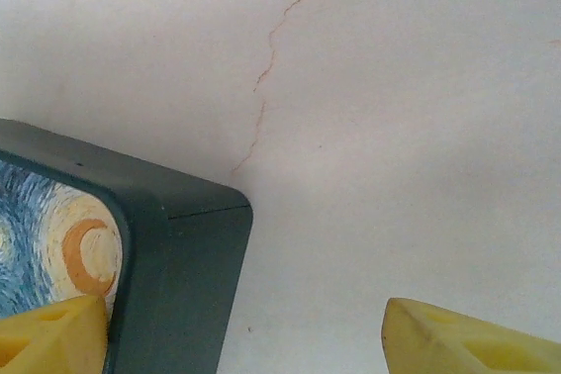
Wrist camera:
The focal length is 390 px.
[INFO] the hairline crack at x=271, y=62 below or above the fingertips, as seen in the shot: above
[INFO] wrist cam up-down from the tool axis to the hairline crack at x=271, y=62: 0.044 m up
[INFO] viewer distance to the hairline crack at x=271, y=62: 0.155 m
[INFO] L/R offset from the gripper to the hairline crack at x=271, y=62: 0.009 m to the right
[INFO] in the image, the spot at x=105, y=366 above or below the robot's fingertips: below
